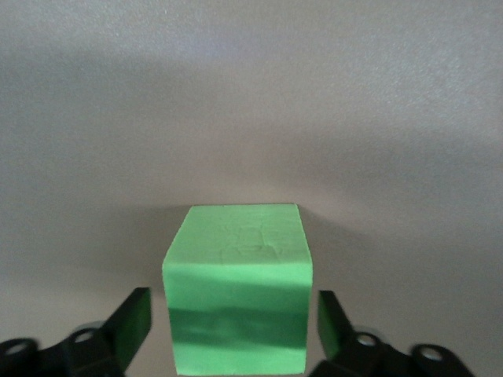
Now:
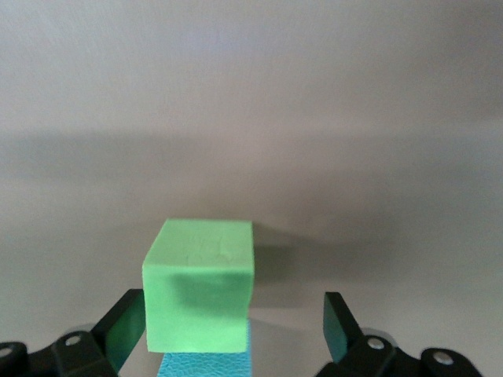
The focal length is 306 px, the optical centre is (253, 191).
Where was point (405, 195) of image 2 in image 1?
out of view
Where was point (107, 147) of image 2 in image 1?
out of view
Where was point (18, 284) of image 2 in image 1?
out of view
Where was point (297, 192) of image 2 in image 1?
out of view
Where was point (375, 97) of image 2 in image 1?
out of view
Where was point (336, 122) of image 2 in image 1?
out of view
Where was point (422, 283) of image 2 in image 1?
out of view
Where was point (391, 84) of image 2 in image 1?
out of view
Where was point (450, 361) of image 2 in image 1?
on the gripper
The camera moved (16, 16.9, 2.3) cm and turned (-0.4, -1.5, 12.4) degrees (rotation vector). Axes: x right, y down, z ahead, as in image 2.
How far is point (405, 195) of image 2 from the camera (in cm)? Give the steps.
In image 1: out of view, so can't triangulate
Depth by eye ~ 21.2 cm
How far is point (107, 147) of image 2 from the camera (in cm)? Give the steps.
In image 1: out of view, so can't triangulate
Depth by eye ~ 19.8 cm
